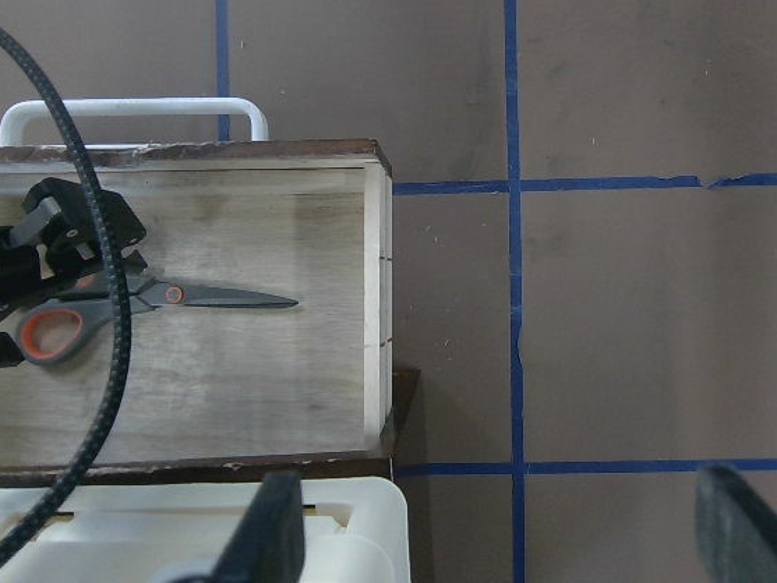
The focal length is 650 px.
Question: Move the jaws to point at the white handle: how far each way?
Answer: 0.283 metres to the left, 0.117 metres up

Question: From this vantage point, how far off is the white handle?
Answer: 0.406 metres

Question: How far is it from the fingertips to the scissors?
Answer: 0.361 metres

